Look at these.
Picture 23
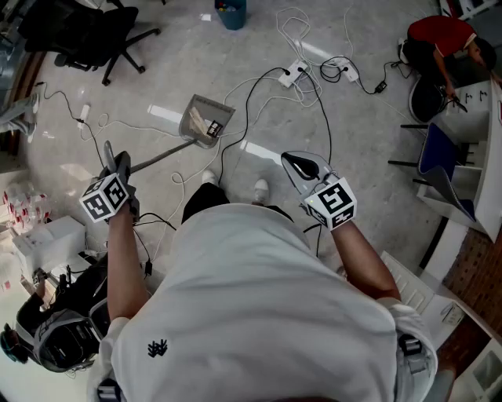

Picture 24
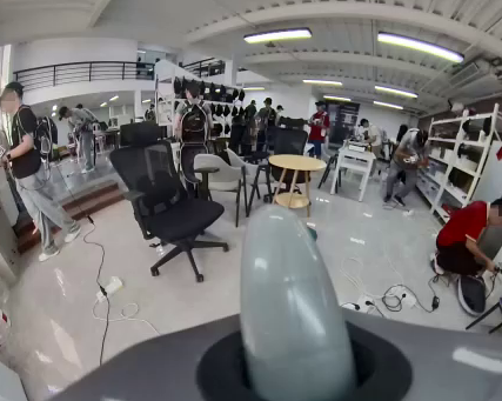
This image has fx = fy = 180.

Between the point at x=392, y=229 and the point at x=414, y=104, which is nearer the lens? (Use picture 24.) The point at x=392, y=229 is closest.
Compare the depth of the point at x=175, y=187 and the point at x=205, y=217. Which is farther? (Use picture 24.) I think the point at x=175, y=187.
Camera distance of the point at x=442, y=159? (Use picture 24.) Around 212 cm.
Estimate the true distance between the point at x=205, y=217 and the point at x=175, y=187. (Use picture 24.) Close to 51 cm.
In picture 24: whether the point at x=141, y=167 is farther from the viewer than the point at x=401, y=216 No
